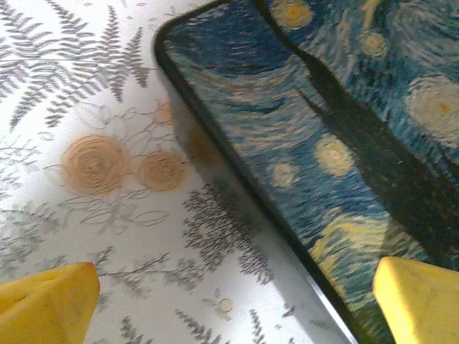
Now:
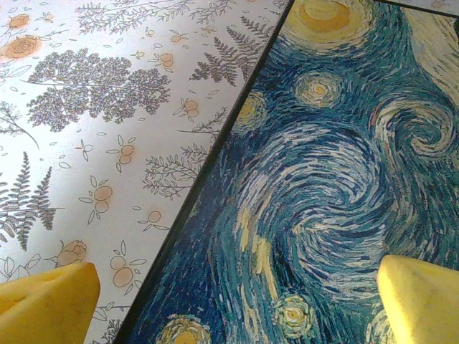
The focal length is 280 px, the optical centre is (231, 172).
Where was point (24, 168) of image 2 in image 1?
[111, 22]
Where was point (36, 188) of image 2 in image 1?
[127, 45]
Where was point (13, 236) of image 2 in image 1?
[107, 87]
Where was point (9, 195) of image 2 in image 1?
[98, 46]
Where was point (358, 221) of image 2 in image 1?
out of view
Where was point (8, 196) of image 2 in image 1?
[97, 48]
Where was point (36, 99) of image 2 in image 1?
out of view
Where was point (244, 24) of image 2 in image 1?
out of view
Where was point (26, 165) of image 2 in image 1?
[113, 20]
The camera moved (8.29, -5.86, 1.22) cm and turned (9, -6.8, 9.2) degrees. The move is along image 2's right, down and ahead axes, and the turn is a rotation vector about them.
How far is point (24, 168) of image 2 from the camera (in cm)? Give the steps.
In image 1: (111, 22)
Lens distortion: small
Corrected for the turn = (111, 22) rotated by (-9, 6.8, -9.2) degrees = (138, 96)
Shift in x = 138 − 24 = 114 px
Pixels from centre = 138 − 231 = -93 px
Depth = (focal length × move right − pixels from centre × move ahead) ÷ shift = (280 × 8.29 − (-93) × 1.22) ÷ 114 = (2321.2 − (-113.46)) ÷ 114 = 2434.66 ÷ 114 = 21.4 cm
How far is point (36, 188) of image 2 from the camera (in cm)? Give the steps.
In image 1: (127, 45)
Lens distortion: small
Corrected for the turn = (127, 45) rotated by (-9, 6.8, -9.2) degrees = (154, 112)
Shift in x = 154 − 36 = 118 px
Pixels from centre = 154 − 231 = -77 px
Depth = (focal length × move right − pixels from centre × move ahead) ÷ shift = (280 × 8.29 − (-77) × 1.22) ÷ 118 = (2321.2 − (-93.94)) ÷ 118 = 2415.14 ÷ 118 = 20.5 cm
